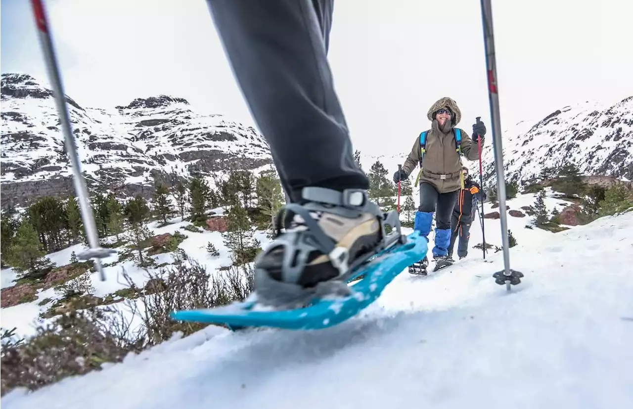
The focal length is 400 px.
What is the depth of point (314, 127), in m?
1.319
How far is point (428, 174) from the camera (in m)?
3.427
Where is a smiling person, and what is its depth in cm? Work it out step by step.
Position in the image: (439, 174)
Edges: (424, 273), (449, 98)
Size in pixels = sqrt((449 - 424)^2 + (273 - 98)^2) = 177 px
Real size ≈ 154.1 cm
Distance from the camera = focal length * real size / size in pixels = 400 * 154.1 / 177 = 348.2 cm
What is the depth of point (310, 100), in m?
1.328
